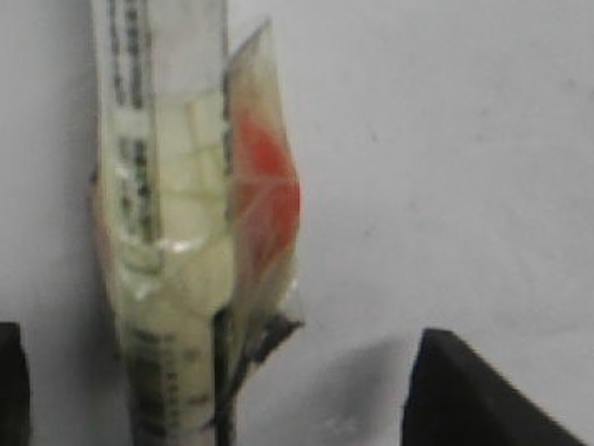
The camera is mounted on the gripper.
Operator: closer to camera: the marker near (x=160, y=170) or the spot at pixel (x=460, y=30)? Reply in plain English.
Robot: Looking at the marker near (x=160, y=170) and the spot at pixel (x=460, y=30), the camera sits closer to the marker near (x=160, y=170).
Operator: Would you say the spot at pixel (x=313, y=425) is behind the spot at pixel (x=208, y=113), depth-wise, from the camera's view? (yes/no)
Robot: yes
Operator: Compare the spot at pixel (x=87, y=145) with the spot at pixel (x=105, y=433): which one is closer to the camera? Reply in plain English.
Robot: In this photo, of the spot at pixel (x=87, y=145) and the spot at pixel (x=105, y=433), the one closer to the camera is the spot at pixel (x=87, y=145).
